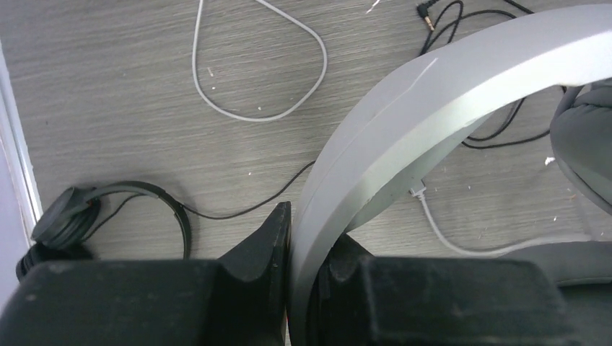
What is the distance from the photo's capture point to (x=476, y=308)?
0.100 ft

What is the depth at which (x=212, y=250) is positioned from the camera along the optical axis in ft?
1.209

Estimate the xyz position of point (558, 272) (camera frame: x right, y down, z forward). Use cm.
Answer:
(12.8, 4.9, 15.6)

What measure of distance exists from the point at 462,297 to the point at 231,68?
0.346 metres

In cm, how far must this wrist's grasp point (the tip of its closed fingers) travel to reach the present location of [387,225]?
22.0

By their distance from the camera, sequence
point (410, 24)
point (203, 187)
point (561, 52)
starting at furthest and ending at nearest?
1. point (203, 187)
2. point (410, 24)
3. point (561, 52)

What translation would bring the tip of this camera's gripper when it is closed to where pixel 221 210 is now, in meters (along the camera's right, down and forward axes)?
(-0.095, 0.023, 0.211)

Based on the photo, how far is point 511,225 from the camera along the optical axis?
0.332 m

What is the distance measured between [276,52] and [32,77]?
0.290 meters

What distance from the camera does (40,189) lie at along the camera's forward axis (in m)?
0.380

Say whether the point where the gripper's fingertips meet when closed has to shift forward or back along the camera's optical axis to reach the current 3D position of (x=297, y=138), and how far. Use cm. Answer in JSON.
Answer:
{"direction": "forward", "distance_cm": 19.2}

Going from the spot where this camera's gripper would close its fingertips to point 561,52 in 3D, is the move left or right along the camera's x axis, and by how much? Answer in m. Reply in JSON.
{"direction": "right", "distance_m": 0.053}

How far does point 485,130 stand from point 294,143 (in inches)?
7.87

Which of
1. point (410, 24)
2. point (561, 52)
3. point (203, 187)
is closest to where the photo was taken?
point (561, 52)

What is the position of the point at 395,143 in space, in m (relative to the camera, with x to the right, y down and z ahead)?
(0.020, -0.007, 0.070)

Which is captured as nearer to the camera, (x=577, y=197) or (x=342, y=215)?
(x=342, y=215)

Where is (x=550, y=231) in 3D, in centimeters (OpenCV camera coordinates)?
(26.1, 6.0, 32.9)

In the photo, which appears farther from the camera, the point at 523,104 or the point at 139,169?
the point at 139,169

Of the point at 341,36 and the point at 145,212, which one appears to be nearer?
the point at 341,36

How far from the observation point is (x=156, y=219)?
37.0cm

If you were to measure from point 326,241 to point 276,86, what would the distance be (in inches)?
11.06

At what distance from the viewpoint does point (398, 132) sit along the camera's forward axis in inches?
2.78

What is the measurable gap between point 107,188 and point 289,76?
22.6 centimetres

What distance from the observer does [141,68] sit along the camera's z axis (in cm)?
34.7

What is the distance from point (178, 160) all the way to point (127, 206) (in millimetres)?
88

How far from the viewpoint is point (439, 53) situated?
8.0 centimetres

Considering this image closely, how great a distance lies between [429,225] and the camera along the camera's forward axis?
13.42 inches
